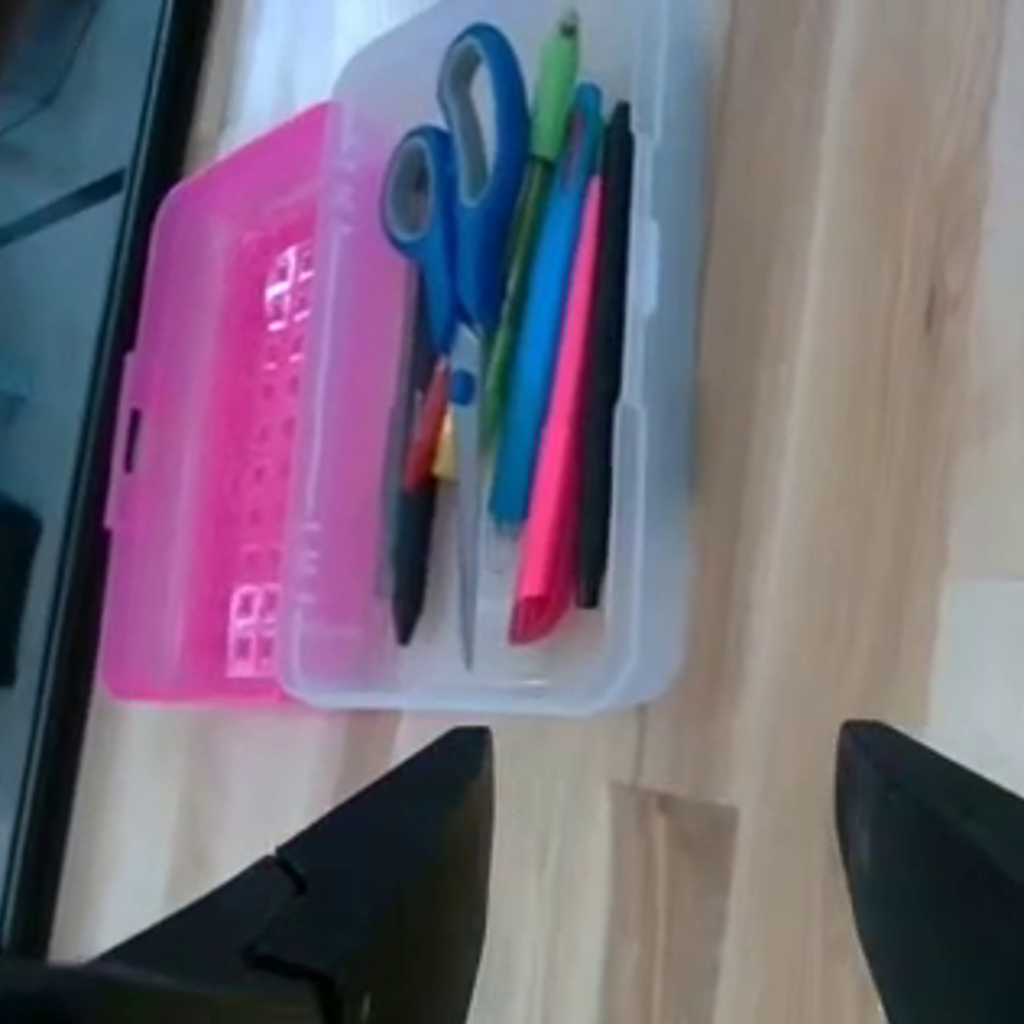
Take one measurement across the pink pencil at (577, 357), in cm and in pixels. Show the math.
True size ~ 12.6 cm
Opposite edges: (537, 640), (602, 187)
Size in pixels = sqrt((602 - 537)**2 + (640 - 187)**2) = 458 px
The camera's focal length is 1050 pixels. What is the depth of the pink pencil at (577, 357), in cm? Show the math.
Distance = focal length * true size / size in pixels = 1050 * 12.6 / 458 = 28.9 cm
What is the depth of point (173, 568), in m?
0.428
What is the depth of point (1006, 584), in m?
0.220
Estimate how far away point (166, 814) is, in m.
0.433
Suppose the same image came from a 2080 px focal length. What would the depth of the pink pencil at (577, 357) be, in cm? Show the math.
Distance = focal length * true size / size in pixels = 2080 * 12.6 / 458 = 57.2 cm
